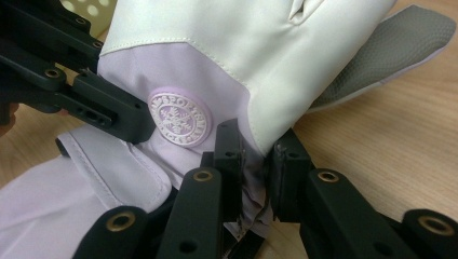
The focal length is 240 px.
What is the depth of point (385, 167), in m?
0.12
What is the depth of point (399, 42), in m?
0.09
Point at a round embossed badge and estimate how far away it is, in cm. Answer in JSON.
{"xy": [180, 113], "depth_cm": 9.1}
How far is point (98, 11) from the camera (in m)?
0.23
